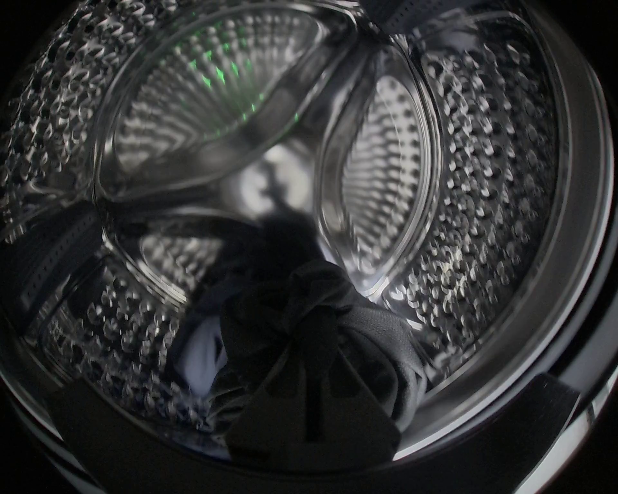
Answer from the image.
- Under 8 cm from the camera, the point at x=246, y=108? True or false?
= False.
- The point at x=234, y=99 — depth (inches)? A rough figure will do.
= 5
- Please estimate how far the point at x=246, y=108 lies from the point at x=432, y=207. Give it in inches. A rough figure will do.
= 11
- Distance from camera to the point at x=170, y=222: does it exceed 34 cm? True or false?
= False.
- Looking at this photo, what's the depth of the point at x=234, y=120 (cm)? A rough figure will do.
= 12
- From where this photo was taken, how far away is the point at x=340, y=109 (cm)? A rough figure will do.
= 14
